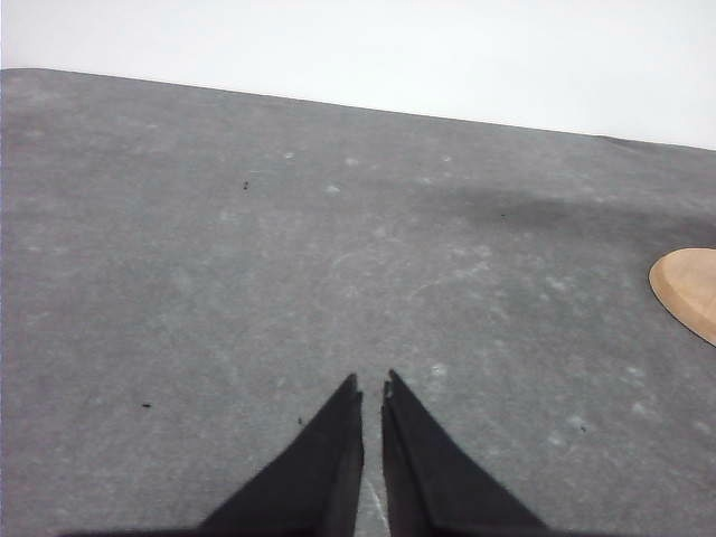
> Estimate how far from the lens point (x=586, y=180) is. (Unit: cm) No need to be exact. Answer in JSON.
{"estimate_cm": 58}
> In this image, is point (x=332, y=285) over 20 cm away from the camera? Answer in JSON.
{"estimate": true}
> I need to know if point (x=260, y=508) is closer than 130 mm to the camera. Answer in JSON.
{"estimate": true}
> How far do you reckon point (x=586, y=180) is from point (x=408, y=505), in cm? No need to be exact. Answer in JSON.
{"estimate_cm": 57}
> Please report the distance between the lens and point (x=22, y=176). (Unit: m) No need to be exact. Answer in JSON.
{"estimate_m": 0.41}
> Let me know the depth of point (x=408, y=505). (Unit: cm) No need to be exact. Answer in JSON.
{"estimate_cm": 8}
